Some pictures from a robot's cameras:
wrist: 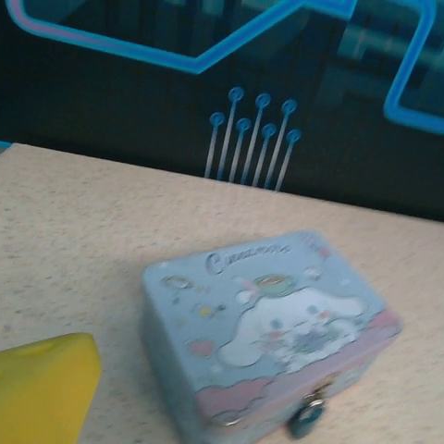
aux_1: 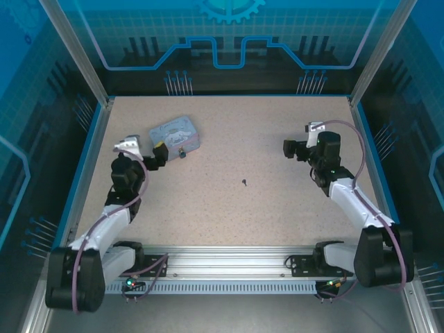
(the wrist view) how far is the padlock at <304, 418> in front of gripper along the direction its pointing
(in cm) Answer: 9.6 centimetres
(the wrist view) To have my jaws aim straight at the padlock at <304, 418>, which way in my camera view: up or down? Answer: Down
